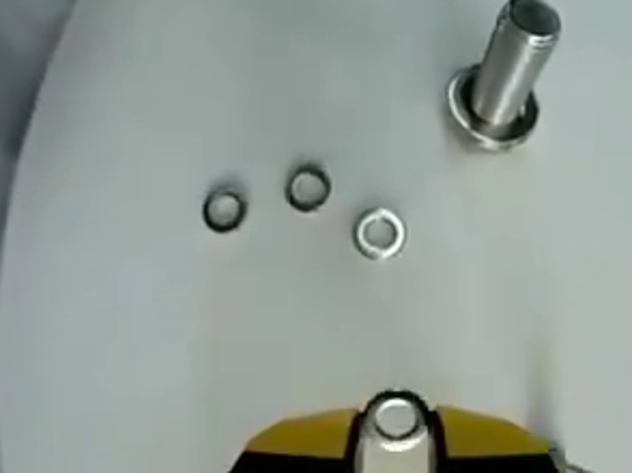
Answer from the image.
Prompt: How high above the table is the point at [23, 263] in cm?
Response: 0.0 centimeters.

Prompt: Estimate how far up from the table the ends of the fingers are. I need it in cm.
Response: 2.3 centimeters.

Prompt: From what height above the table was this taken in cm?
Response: 16.2 centimeters.

